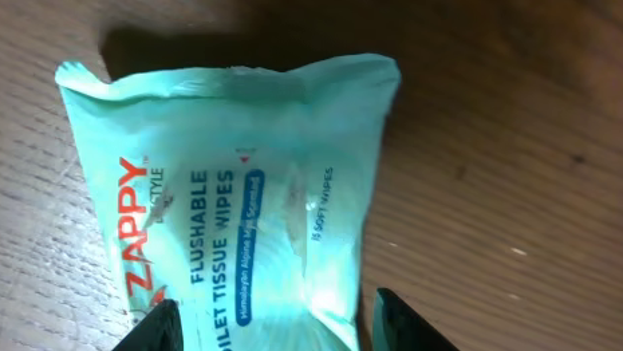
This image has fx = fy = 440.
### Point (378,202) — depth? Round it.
0.14 meters

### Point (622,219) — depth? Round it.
0.16 meters

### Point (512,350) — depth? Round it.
0.17 meters

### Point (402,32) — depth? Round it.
0.13 meters

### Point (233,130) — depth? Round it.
0.10 meters

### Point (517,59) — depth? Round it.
0.13 meters

